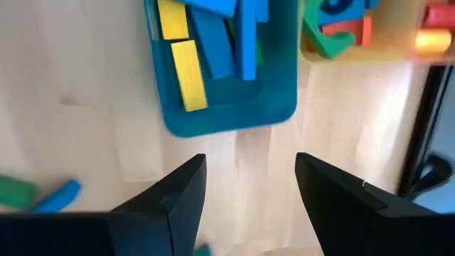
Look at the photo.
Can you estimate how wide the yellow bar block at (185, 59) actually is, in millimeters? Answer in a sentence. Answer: In reality, the yellow bar block at (185, 59) is 23 mm wide.
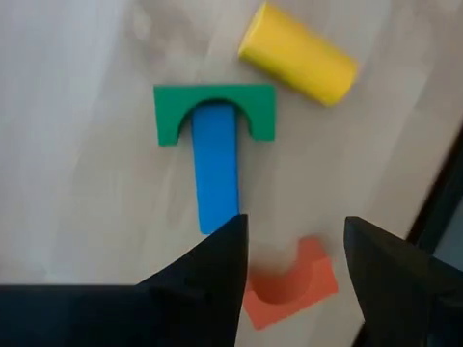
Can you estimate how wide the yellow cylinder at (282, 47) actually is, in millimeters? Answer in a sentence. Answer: In reality, the yellow cylinder at (282, 47) is 28 mm wide.
